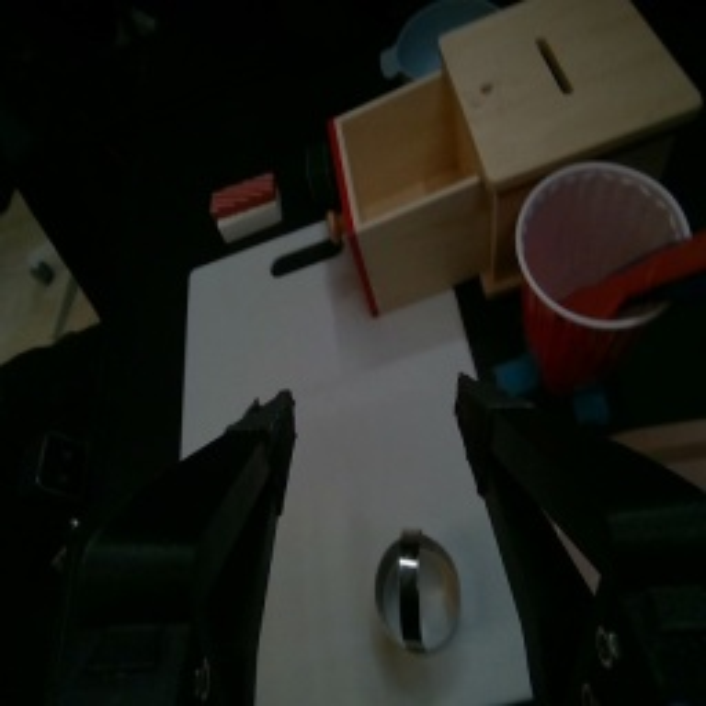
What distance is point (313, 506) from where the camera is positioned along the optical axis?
1.181 ft

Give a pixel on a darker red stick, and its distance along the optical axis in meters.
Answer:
(249, 199), 0.487 meters

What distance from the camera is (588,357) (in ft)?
0.943

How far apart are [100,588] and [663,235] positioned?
32.9 cm

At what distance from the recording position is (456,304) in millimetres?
408

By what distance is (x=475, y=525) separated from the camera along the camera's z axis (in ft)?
1.043

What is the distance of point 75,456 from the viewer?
43.6 centimetres

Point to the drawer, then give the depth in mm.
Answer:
(415, 172), 455 mm

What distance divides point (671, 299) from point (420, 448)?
0.187m

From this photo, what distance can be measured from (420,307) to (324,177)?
156mm

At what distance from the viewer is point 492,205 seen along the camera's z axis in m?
0.335

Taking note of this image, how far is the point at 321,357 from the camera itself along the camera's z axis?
0.420 metres

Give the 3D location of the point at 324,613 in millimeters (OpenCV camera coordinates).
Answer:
(-21, 145, 321)

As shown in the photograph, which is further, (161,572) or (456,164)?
(456,164)

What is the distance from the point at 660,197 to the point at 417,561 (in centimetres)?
23.3

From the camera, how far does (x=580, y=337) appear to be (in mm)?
272

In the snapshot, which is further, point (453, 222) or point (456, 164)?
point (456, 164)

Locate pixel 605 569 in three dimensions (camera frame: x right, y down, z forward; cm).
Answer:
(4.3, 2.7, 7.3)

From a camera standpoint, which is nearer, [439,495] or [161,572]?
[161,572]
